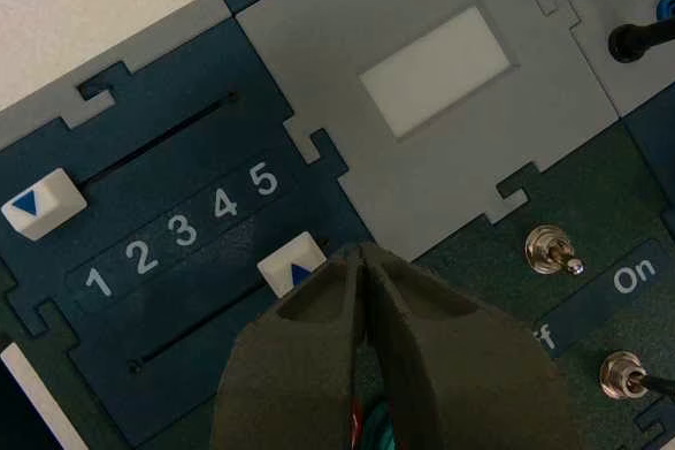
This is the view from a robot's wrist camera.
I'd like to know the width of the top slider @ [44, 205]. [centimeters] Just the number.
1.3
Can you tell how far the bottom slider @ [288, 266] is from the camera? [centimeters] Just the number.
14.7
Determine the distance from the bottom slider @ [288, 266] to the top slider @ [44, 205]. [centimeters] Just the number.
6.9
